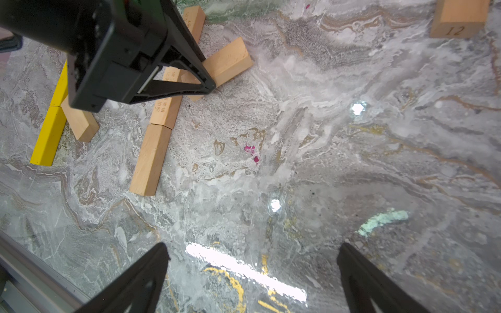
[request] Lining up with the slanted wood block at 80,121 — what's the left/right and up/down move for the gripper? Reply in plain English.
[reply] You point straight at the slanted wood block at 80,121 after moving 25.2 cm to the left and 1.2 cm up.
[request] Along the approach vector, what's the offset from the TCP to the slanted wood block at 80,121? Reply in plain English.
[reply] Ignoring sideways offset, the slanted wood block at 80,121 is ahead of the fingertips along the approach axis by 18.5 cm.
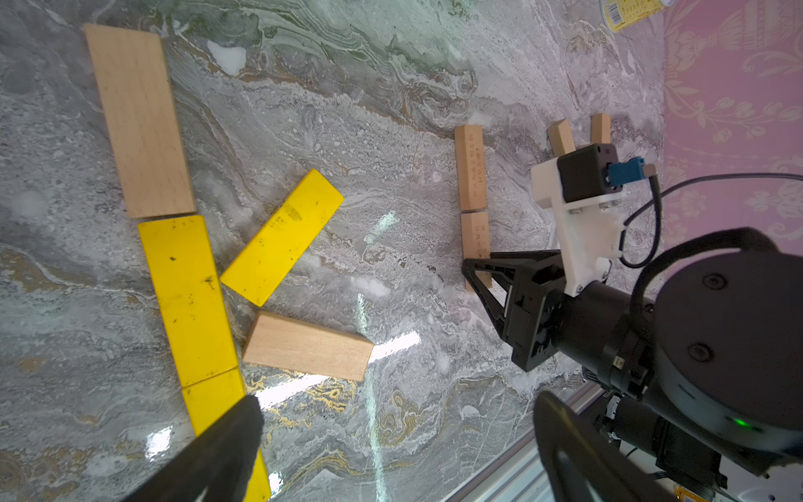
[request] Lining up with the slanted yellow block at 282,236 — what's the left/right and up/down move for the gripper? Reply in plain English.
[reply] You point straight at the slanted yellow block at 282,236 after moving 7.6 cm to the left and 1.0 cm up.
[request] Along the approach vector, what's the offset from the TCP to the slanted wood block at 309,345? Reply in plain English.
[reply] Ignoring sideways offset, the slanted wood block at 309,345 is ahead of the fingertips along the approach axis by 8.5 cm.
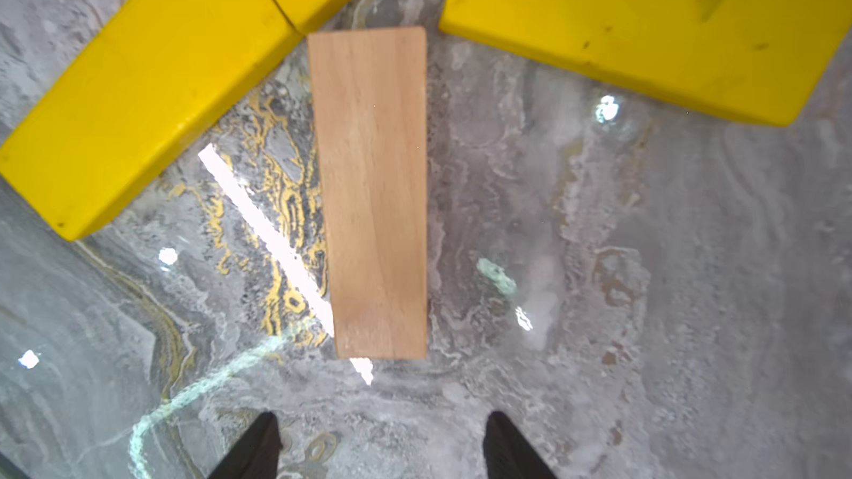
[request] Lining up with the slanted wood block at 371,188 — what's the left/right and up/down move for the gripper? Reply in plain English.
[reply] You point straight at the slanted wood block at 371,188 after moving 0.2 cm to the left and 5.3 cm up.
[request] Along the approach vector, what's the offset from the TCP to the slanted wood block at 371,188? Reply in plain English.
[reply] Ignoring sideways offset, the slanted wood block at 371,188 is ahead of the fingertips along the approach axis by 3.0 cm.
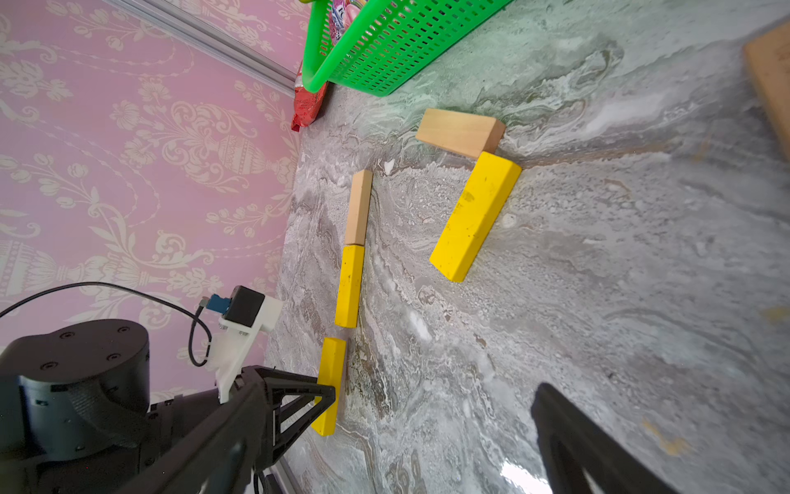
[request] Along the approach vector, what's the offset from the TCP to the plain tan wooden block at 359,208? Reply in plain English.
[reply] Ignoring sideways offset, the plain tan wooden block at 359,208 is ahead of the fingertips along the approach axis by 26.3 cm.
